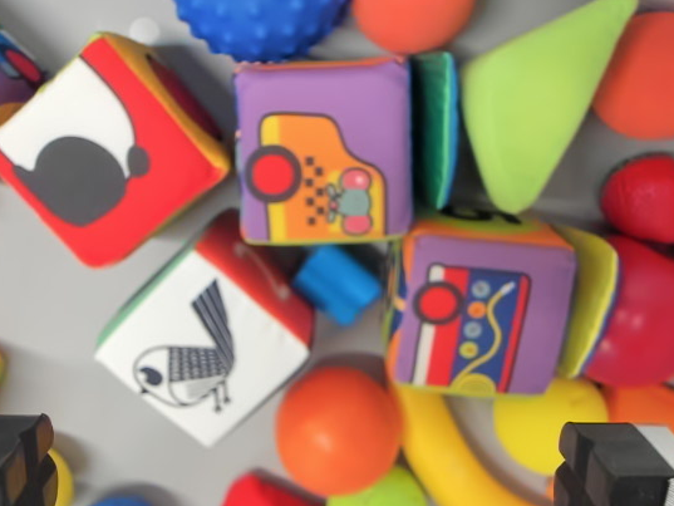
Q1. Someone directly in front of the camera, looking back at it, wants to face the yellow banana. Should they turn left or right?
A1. left

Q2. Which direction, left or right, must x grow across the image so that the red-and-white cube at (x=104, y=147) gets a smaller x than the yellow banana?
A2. right

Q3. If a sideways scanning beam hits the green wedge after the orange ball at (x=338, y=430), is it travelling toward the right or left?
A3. right

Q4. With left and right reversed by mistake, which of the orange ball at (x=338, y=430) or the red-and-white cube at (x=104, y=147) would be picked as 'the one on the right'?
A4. the red-and-white cube

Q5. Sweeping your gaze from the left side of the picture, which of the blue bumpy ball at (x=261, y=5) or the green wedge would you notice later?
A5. the green wedge

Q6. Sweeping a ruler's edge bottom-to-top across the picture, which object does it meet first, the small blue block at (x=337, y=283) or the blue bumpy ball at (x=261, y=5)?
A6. the small blue block

